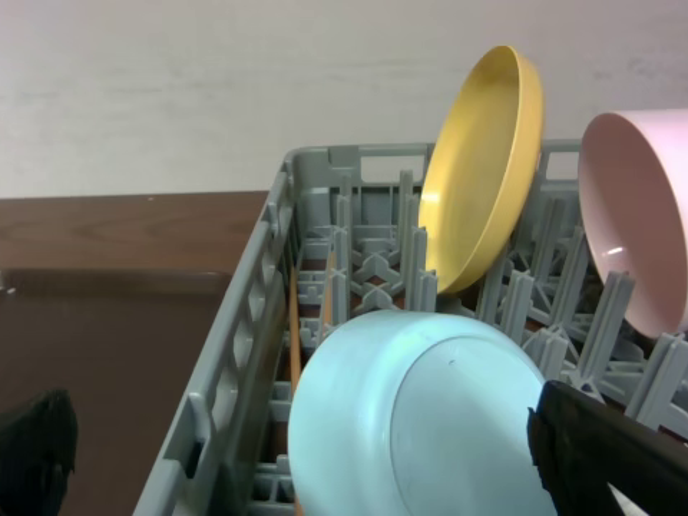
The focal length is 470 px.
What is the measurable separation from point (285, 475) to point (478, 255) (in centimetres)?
17.1

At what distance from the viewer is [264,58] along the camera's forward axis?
523mm

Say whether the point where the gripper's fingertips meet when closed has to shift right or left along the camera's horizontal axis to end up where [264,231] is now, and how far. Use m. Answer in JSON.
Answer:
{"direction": "left", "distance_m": 0.043}

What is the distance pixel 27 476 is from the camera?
3.06 inches

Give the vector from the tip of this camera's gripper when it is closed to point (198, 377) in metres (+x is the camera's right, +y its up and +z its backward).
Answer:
(-0.052, -0.017, -0.099)

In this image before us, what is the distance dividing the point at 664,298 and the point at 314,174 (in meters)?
0.291

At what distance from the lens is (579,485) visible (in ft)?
0.264

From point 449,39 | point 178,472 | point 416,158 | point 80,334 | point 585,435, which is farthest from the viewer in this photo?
point 449,39

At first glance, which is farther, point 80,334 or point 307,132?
point 307,132

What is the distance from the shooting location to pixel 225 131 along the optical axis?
1.849 ft

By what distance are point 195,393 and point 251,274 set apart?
9.1 centimetres

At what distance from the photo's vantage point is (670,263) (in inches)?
9.37

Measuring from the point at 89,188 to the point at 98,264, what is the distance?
0.202 metres

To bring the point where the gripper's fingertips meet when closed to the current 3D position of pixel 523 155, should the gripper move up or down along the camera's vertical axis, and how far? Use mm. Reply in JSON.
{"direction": "up", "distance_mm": 92}

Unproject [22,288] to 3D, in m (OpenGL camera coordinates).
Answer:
(-0.311, -0.030, -0.417)

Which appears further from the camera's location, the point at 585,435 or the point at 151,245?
the point at 151,245

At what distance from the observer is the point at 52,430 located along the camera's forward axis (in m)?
0.085

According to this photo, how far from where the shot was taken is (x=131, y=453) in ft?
0.875

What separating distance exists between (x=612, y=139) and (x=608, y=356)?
13.0 centimetres

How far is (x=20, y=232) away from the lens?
51.9 centimetres

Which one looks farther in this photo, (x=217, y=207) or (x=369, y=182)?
(x=217, y=207)

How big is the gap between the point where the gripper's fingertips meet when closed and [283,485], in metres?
0.175

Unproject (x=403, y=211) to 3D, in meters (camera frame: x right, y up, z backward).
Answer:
(0.055, 0.044, -0.446)

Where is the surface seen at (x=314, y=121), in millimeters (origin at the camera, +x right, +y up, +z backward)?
(-36, 164, -557)

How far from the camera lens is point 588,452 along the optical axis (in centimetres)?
7.8

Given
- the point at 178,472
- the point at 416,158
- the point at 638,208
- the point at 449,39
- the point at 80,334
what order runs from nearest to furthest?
the point at 178,472 < the point at 638,208 < the point at 80,334 < the point at 416,158 < the point at 449,39

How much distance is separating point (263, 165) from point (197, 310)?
258 millimetres
